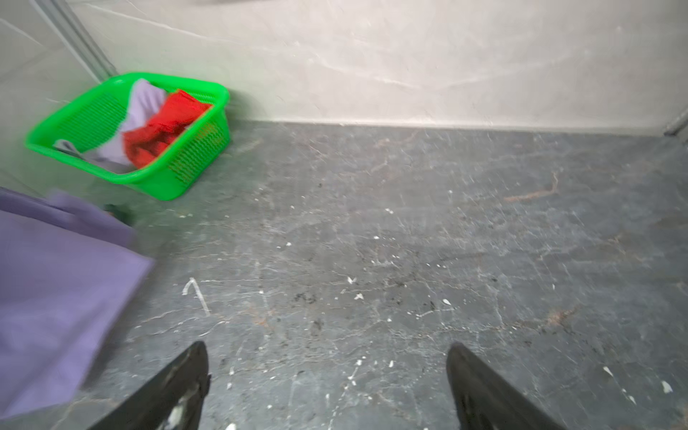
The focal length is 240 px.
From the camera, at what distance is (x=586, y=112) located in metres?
0.450

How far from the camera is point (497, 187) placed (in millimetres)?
396

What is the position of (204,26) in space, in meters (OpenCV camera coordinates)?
(-0.242, -0.346, 0.472)

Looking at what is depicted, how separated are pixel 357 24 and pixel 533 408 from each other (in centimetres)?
50.4

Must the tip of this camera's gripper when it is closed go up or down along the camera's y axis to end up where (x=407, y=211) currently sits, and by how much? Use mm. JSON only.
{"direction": "up", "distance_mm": 56}

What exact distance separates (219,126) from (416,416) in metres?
0.535

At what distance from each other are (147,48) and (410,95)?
0.578m

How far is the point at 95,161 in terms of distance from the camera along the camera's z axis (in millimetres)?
472

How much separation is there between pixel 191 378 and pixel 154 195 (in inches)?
17.87

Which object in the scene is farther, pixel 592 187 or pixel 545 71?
pixel 545 71

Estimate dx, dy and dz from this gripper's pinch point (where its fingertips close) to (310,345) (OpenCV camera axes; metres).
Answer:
(-0.022, 0.101, 0.203)

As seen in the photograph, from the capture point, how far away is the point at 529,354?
0.269 m

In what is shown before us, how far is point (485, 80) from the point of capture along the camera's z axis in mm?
444

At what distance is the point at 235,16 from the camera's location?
1.469 ft

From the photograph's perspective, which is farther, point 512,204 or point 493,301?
point 512,204

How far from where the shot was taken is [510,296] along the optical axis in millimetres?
303

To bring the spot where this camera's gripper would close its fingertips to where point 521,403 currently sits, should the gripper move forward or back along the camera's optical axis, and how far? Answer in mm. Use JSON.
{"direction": "back", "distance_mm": 28}

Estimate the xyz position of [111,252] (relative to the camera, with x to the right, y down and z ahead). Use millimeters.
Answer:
(-275, 44, 305)

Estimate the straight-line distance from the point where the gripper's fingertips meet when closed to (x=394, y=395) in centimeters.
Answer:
22.5

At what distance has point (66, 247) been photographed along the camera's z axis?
0.281m

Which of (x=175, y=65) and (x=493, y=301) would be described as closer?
(x=493, y=301)

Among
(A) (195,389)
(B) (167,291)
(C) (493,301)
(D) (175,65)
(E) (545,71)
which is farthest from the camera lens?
(D) (175,65)

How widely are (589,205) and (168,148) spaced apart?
2.156ft

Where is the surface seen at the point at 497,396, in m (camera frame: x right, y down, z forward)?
(0.050, 0.050, 0.071)

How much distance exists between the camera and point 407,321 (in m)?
0.300

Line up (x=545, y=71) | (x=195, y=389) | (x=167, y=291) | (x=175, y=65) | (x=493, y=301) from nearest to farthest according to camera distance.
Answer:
(x=195, y=389)
(x=493, y=301)
(x=167, y=291)
(x=545, y=71)
(x=175, y=65)

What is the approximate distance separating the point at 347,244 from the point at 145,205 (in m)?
0.399
